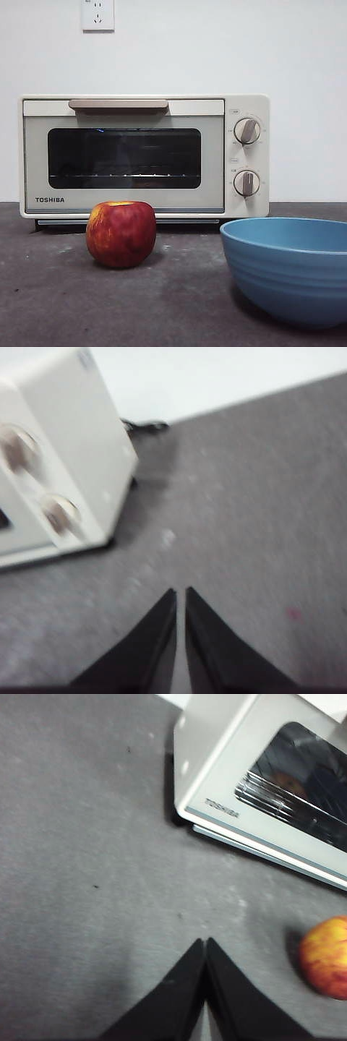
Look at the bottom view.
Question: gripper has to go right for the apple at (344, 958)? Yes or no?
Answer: Yes.

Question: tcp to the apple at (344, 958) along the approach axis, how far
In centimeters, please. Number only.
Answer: 13.3

